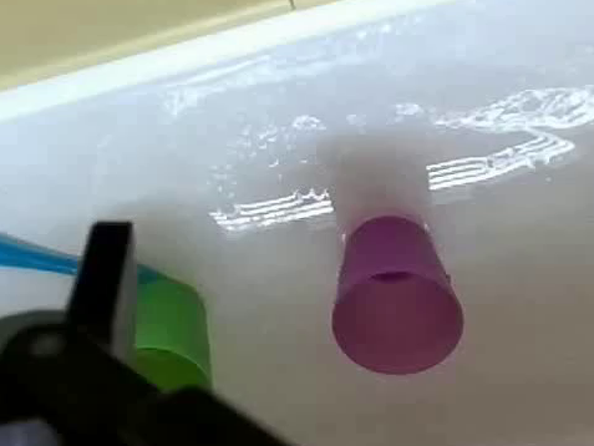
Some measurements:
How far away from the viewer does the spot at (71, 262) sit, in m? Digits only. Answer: 0.629
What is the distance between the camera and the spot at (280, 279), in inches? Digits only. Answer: 25.2
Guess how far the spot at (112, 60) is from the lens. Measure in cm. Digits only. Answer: 36.2
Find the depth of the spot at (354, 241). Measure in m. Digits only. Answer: 0.605
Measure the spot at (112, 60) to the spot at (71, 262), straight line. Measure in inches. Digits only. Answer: 11.6
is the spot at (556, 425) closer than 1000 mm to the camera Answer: yes
